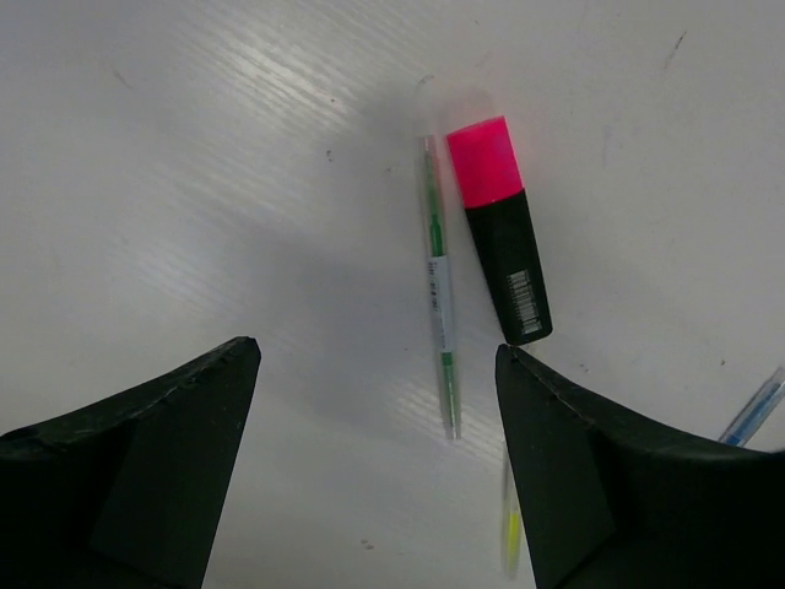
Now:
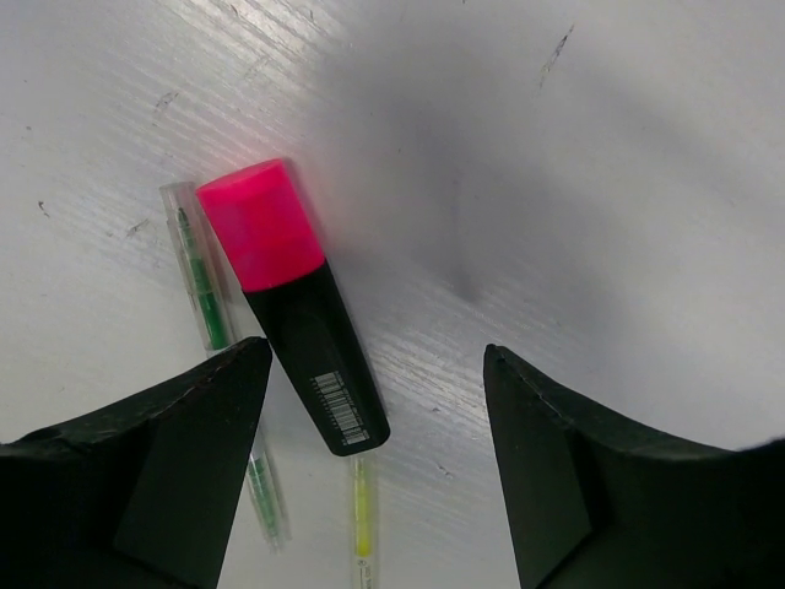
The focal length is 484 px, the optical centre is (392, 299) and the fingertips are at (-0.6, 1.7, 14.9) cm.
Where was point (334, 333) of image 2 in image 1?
[526, 240]
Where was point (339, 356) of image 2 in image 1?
[527, 259]
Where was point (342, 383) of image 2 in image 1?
[528, 280]
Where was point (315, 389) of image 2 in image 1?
[509, 285]
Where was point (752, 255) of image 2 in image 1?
out of view
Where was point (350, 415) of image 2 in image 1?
[530, 307]
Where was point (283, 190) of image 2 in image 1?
[501, 137]
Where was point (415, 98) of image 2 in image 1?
[584, 78]
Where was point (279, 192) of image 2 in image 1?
[497, 138]
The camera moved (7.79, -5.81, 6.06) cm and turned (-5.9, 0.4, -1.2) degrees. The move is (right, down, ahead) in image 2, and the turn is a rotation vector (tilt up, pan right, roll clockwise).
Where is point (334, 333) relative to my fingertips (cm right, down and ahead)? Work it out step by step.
In image 1: (526, 240)
Lens distortion: small
Without the rotation = (526, 240) rotated by (5.9, -0.4, 1.2) degrees = (526, 192)
Parallax in x = 526 − 334 = 192 px
Pixels from centre = 526 − 392 = 134 px
Depth = (focal length × move right − pixels from centre × move ahead) ÷ parallax = (484 × 7.79 − 134 × 6.06) ÷ 192 = (3770.36 − 812.04) ÷ 192 = 2958.32 ÷ 192 = 15.4 cm
Right of the camera = (x − centre x) × depth ÷ focal length = (334 − 392) × 15.4 ÷ 484 = -1.8 cm
Down from the camera = (y − centre y) × depth ÷ focal length = (333 − 299) × 15.4 ÷ 484 = 1.1 cm
Offset = (right, down, depth) − fingertips = (-1.8, 1.1, 15.4) − (-0.6, 1.7, 14.9) = (-1.2, -0.6, 0.5) cm
If I closed now, would that point be between the fingertips? maybe
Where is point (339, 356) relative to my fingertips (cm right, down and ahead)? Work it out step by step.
In image 1: (527, 259)
Lens distortion: small
Without the rotation = (527, 259) rotated by (5.9, -0.4, 1.2) degrees = (527, 211)
Parallax in x = 527 − 339 = 188 px
Pixels from centre = 527 − 392 = 135 px
Depth = (focal length × move right − pixels from centre × move ahead) ÷ parallax = (484 × 7.79 − 135 × 6.06) ÷ 188 = (3770.36 − 818.1) ÷ 188 = 2952.26 ÷ 188 = 15.7 cm
Right of the camera = (x − centre x) × depth ÷ focal length = (339 − 392) × 15.7 ÷ 484 = -1.7 cm
Down from the camera = (y − centre y) × depth ÷ focal length = (356 − 299) × 15.7 ÷ 484 = 1.8 cm
Offset = (right, down, depth) − fingertips = (-1.7, 1.8, 15.7) − (-0.6, 1.7, 14.9) = (-1.1, 0.1, 0.8) cm
If I closed now, would that point be between the fingertips? yes
